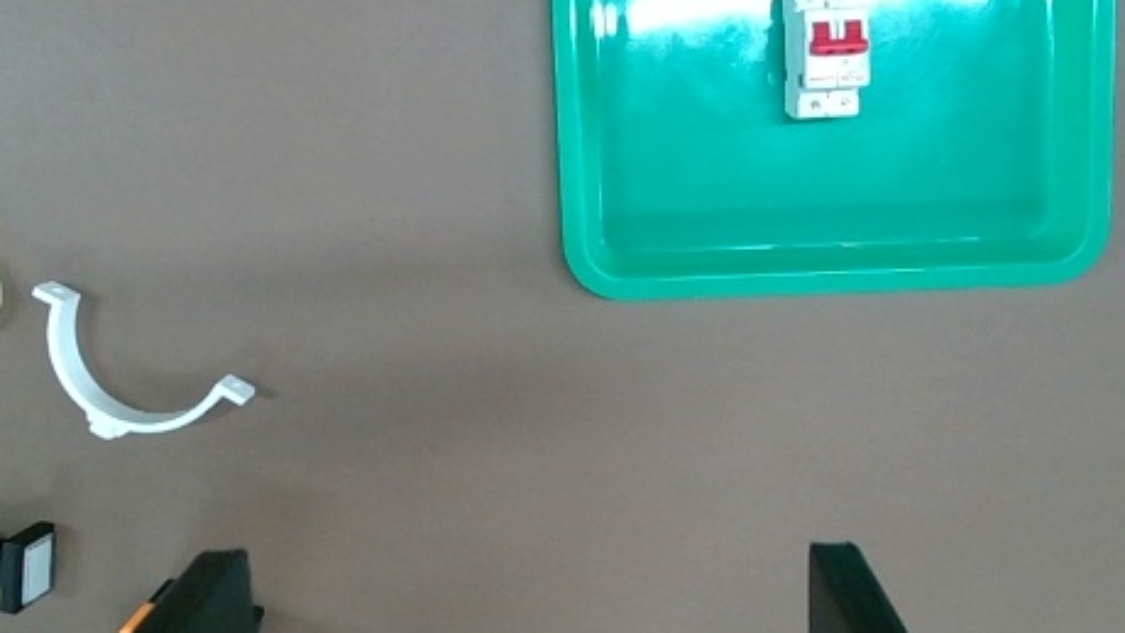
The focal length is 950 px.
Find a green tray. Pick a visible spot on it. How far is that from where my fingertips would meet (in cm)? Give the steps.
Where the fingertips would meet: pixel (530, 563), depth ≈ 16.4 cm
Green tray: pixel (964, 179), depth ≈ 59.4 cm
Ahead = object depth − fingertip depth = 59.4 − 16.4 = 43.0 cm
Right of the fingertips ≈ 24.5 cm
Down from the fingertips ≈ -8.4 cm
Total distance = √(ahead² + right² + down²) = √(43.0² + 24.5² + (-8.4)²) = 50.2 cm
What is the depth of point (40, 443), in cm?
63.4
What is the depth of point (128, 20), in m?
0.595
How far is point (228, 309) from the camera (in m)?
0.618
